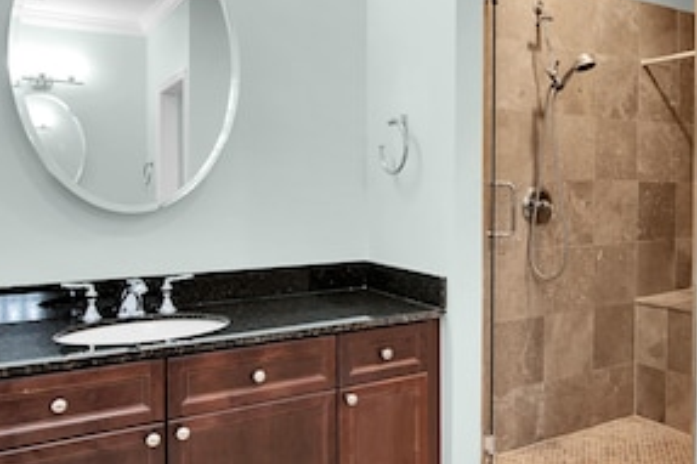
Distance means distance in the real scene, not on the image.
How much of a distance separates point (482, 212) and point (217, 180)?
3.08 feet

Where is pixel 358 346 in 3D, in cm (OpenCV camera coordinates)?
(5, 35, 226)

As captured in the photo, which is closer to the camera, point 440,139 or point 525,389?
point 440,139

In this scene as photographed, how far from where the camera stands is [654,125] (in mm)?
3355

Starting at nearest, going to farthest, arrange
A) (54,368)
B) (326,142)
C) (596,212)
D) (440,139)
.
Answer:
(54,368) < (440,139) < (326,142) < (596,212)

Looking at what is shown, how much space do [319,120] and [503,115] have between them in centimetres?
84

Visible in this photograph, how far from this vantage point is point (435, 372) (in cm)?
237

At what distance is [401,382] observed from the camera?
7.61 feet

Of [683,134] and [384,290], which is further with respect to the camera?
[683,134]

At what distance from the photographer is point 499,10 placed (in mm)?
2946

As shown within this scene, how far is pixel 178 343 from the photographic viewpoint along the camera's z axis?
205 cm

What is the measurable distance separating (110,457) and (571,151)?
2206mm

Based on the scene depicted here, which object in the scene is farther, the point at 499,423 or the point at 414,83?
the point at 499,423

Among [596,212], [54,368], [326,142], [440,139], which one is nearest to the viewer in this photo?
[54,368]

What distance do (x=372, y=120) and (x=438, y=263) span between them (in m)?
0.68

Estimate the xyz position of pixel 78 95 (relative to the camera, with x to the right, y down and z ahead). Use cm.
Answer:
(-80, -43, 240)

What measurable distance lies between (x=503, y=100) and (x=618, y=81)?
0.69 metres

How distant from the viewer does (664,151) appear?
3.39 meters

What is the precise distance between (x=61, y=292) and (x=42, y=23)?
814mm

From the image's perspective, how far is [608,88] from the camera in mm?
3202

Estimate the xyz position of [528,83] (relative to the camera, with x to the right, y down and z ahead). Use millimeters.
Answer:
(816, -670, 3033)

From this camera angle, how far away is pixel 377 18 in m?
2.65

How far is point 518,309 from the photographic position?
3106mm
